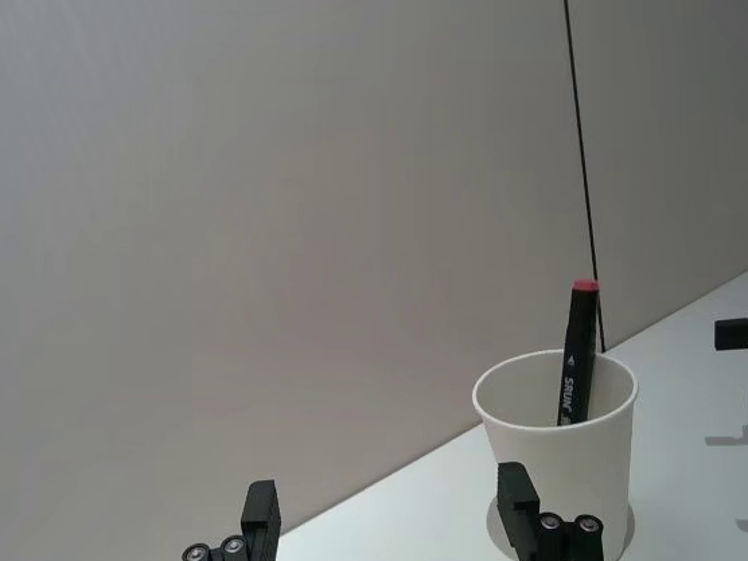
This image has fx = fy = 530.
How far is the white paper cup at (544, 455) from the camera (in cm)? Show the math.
True size ≈ 7.5 cm
Edges: (493, 452), (630, 461)
Apparent size = √((630 − 493)² + (461 − 452)²) = 137 px
Distance = focal length × true size / apparent size = 530 × 7.5 / 137 = 29.0 cm
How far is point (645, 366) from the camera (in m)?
0.496
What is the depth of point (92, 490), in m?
0.336
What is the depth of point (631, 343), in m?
0.534
